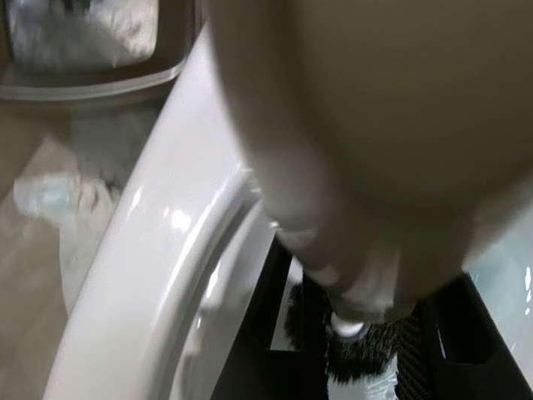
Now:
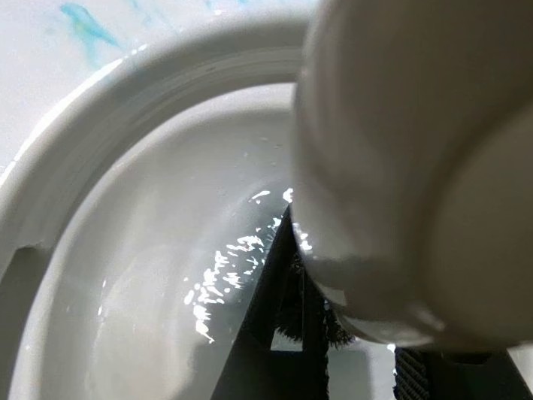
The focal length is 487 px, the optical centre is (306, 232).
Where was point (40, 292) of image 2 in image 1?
[234, 243]
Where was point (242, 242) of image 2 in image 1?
hidden
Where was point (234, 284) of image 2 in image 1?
hidden
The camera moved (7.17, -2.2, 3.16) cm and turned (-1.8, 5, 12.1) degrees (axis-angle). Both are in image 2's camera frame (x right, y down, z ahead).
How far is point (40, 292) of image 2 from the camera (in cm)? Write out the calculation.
In image 1: (234, 243)
Lens distortion: small
Without the rotation = (234, 243) rotated by (1.8, -5, -12.1) degrees = (193, 247)
Shift in x = 193 − 40 = 153 px
Pixels from centre = 193 − 306 = -113 px
Depth = (focal length × move right − pixels from centre × move ahead) / shift = (487 × 7.17 − (-113) × 3.16) / 153 = (3491.79 − (-357.08)) / 153 = 3848.87 / 153 = 25.2 cm
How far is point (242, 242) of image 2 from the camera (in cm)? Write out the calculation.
In image 1: hidden, so can't triangulate
Estimated depth ≈ 35.5 cm
